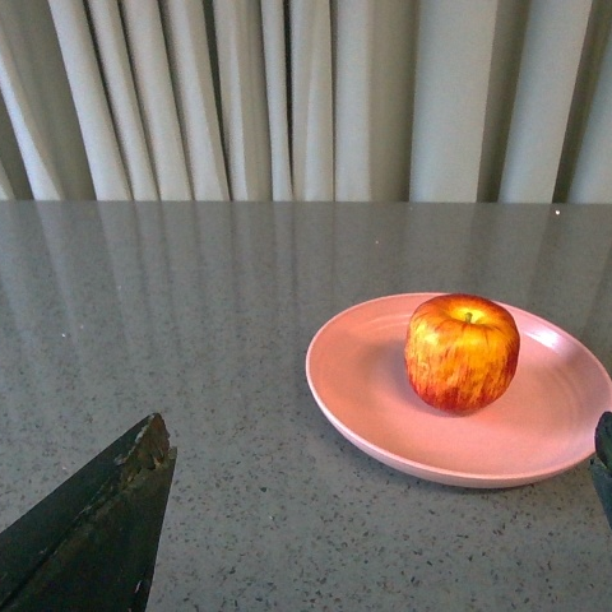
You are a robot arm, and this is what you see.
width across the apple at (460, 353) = 7 cm
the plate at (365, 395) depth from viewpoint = 34 cm
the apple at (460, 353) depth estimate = 29 cm
